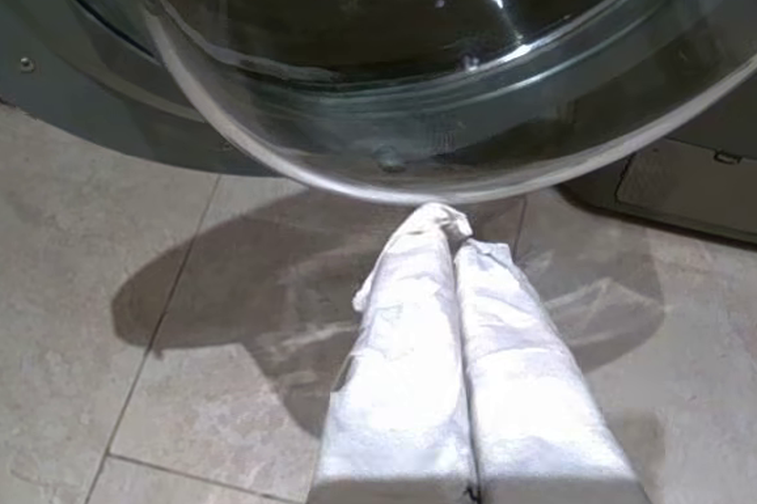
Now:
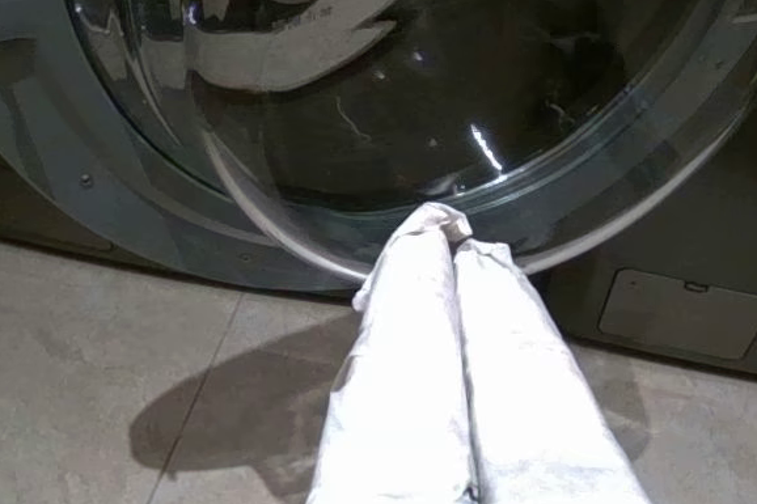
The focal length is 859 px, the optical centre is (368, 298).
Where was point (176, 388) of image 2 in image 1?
[159, 258]
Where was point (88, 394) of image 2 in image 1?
[65, 265]
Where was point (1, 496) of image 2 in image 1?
out of view
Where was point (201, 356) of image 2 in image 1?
[185, 223]
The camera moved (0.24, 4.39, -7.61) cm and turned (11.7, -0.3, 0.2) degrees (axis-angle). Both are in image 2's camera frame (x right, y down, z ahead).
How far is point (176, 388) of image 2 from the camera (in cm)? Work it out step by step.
In image 1: (159, 258)
Lens distortion: small
Without the rotation = (159, 258) rotated by (-11.7, 0.3, -0.2) degrees = (162, 435)
Parallax in y = 435 - 388 = 47 px
Pixels from centre = 435 - 298 = 137 px
Depth = (focal length * move down - pixels from centre * move ahead) / parallax = (859 * 4.39 - 137 * (-7.61)) / 47 = (3771.01 - (-1042.57)) / 47 = 4813.58 / 47 = 102.4 cm
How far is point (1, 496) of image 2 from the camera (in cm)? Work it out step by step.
In image 1: out of view, so can't triangulate
Depth ~ 93.5 cm
